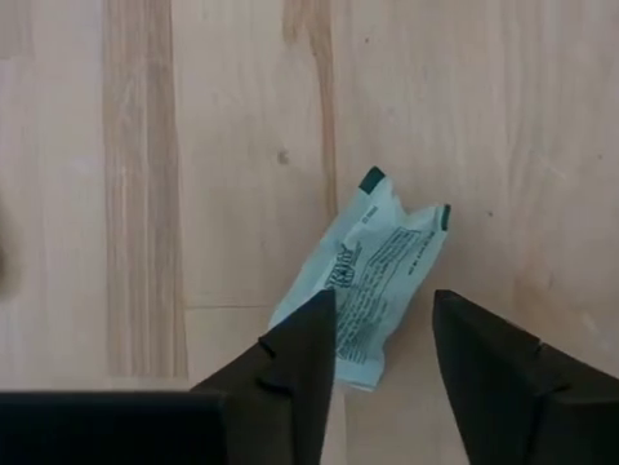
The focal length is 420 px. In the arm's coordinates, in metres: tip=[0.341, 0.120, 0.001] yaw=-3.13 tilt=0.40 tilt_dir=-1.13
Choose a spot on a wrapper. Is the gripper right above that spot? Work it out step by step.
Wrapper: pixel (360, 342)
Where the gripper would land: (385, 306)
Gap right in the picture ≈ -0.005 m
Gap up in the picture ≈ -0.008 m
Picture right, in the arm's axes = (cos(yaw), sin(yaw)) = (cos(-3.13), sin(-3.13)) = (-1.000, -0.012)
Picture up, in the arm's axes = (-sin(yaw), cos(yaw)) = (0.012, -1.000)
Move = gap right * picture right + gap up * picture up = -0.005 * (-1.000, -0.012) + (-0.008) * (0.012, -1.000) = (0.005, 0.008) m
Target = tip + move = (0.341, 0.120) + (0.005, 0.008) = (0.346, 0.128) m
Length of the move = sqrt(0.005^2 + 0.008^2) = 0.009 m
Lined up (within 0.02 m)? 0.009 < 0.02, so yes
